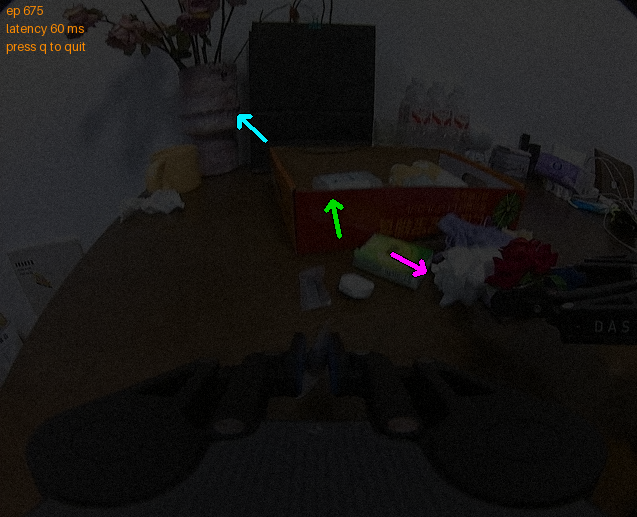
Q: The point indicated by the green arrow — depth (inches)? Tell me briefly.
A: Depth: 11.0 inches.
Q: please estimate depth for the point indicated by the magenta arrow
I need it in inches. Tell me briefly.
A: 10.4 inches or so.
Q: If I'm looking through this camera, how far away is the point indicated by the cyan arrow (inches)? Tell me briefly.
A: Roughly 21.9 inches.
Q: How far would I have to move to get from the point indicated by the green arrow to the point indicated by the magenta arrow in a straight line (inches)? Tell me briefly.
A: approx 4.3 inches
